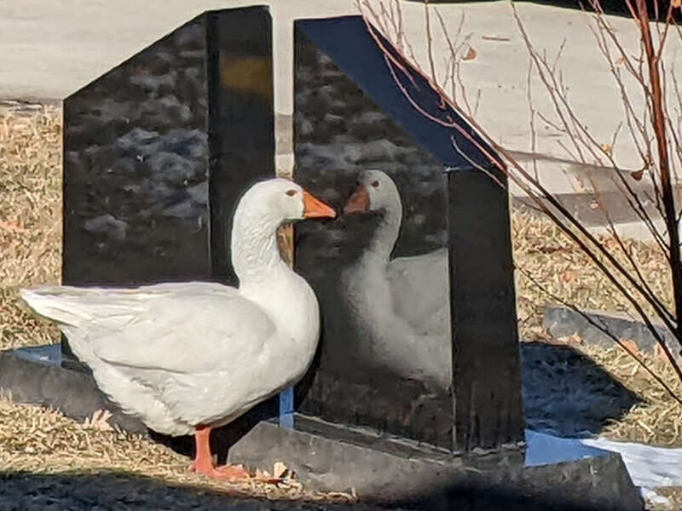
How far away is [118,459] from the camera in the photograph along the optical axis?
519cm

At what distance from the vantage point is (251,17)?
17.0 ft

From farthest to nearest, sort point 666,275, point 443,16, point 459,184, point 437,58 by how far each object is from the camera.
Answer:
point 443,16, point 437,58, point 666,275, point 459,184

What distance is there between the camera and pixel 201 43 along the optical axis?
5.19 metres

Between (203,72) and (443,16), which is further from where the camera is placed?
(443,16)

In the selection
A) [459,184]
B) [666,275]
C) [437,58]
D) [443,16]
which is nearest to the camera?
[459,184]

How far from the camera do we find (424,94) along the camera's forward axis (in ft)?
16.0

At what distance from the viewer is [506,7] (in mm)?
17589

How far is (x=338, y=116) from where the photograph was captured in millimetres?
4914

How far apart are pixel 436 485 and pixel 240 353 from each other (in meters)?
0.59

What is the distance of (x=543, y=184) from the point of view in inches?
372

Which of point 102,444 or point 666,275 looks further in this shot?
point 666,275

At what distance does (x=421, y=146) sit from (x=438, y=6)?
43.4ft

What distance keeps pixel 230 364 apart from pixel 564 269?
309cm

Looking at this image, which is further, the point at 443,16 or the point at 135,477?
the point at 443,16

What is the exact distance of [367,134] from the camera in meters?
4.84

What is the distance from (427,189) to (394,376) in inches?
20.0

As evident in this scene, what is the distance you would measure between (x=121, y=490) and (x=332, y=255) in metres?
0.80

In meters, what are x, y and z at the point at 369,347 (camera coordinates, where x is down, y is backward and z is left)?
(0.23, -4.97, -0.07)

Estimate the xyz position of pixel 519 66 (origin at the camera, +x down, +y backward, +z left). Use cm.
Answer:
(-136, -1428, -129)

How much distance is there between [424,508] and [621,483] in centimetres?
51

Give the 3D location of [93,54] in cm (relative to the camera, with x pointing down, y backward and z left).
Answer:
(-147, -1440, 180)

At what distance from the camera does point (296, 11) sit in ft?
57.4
